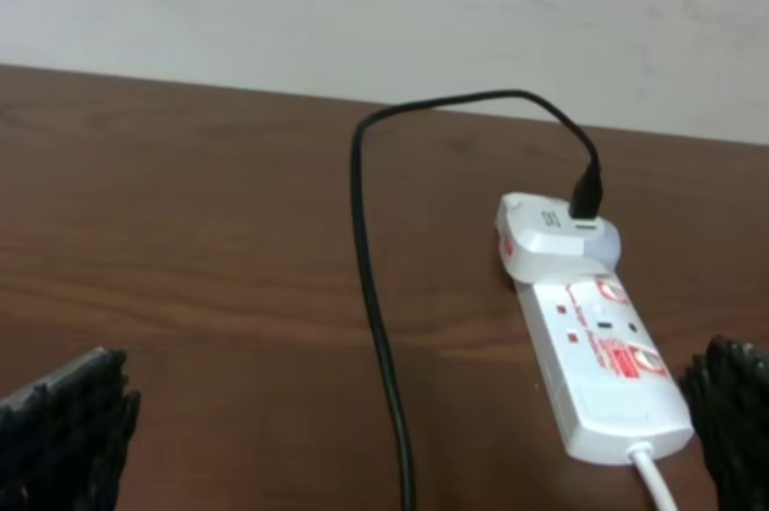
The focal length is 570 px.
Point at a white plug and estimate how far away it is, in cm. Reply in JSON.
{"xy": [618, 402], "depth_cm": 27.1}
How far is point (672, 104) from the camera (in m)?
0.63
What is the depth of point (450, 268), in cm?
38.6
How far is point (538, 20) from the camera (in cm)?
58.2
